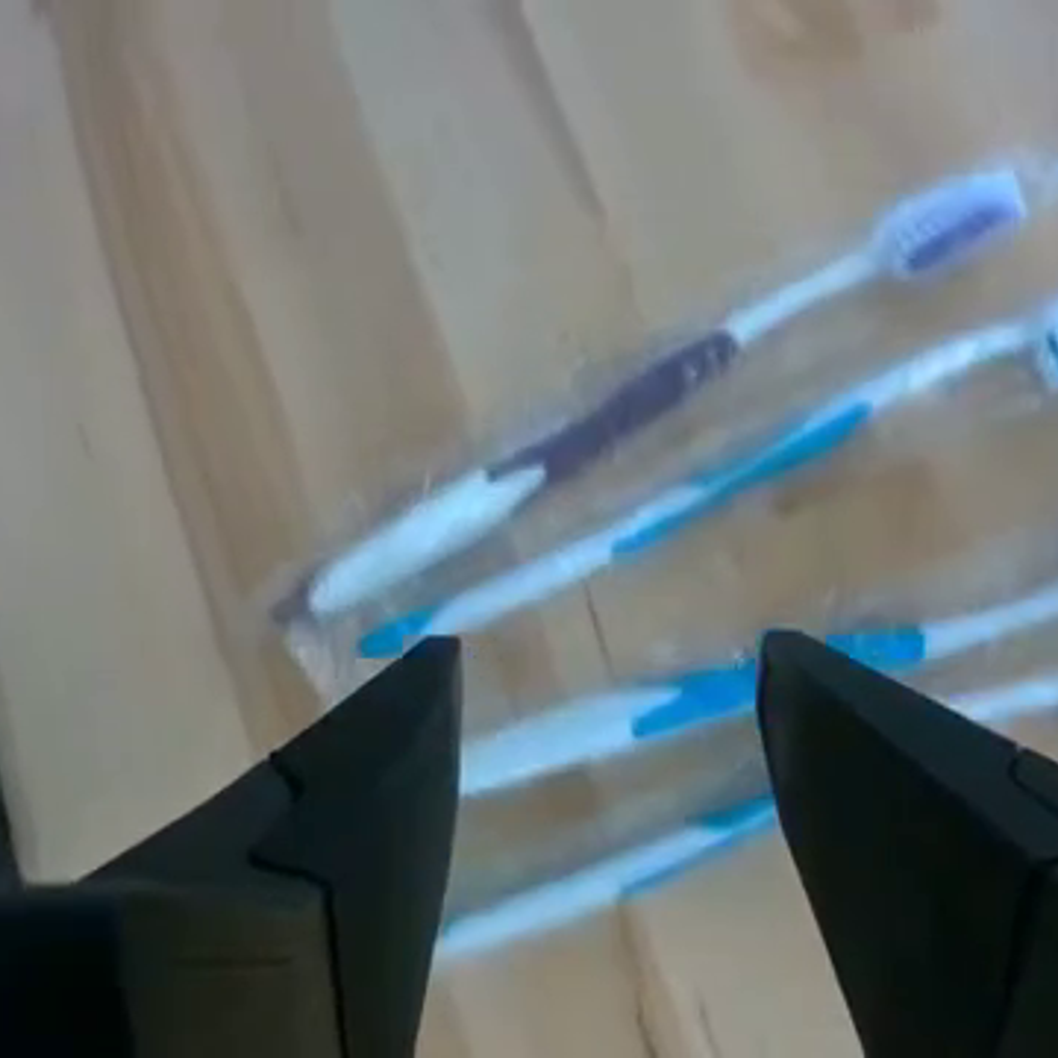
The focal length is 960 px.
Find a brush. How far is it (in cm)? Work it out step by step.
Location: (944, 221)
Endpoints: (283, 603), (1021, 182)
Size in the image = √((1021 − 283)² + (603 − 182)²) = 850 px
Actual size ≈ 18.0 cm
Distance = focal length × actual size ÷ size in the image = 960 × 18.0 ÷ 850 = 20.3 cm
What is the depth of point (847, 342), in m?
0.20
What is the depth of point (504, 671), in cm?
20.4
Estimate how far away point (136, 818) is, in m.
0.22
